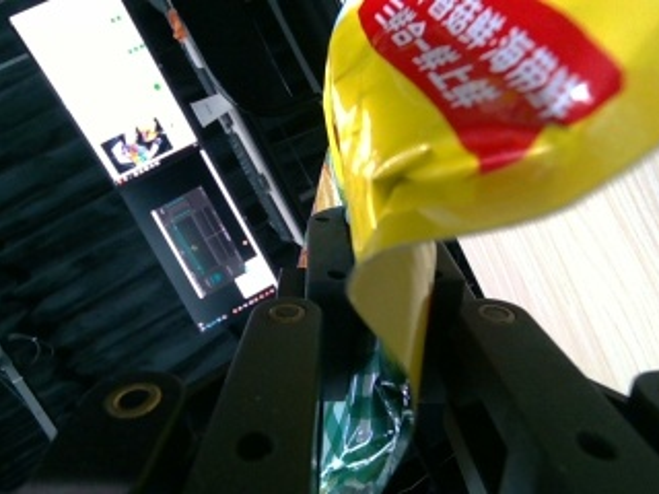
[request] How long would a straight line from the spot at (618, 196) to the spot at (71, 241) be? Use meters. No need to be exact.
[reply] 2.3 meters
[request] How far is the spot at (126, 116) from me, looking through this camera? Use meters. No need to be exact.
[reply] 1.6 meters
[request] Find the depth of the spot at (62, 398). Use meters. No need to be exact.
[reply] 2.2 meters
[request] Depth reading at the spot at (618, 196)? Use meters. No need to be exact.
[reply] 0.3 meters
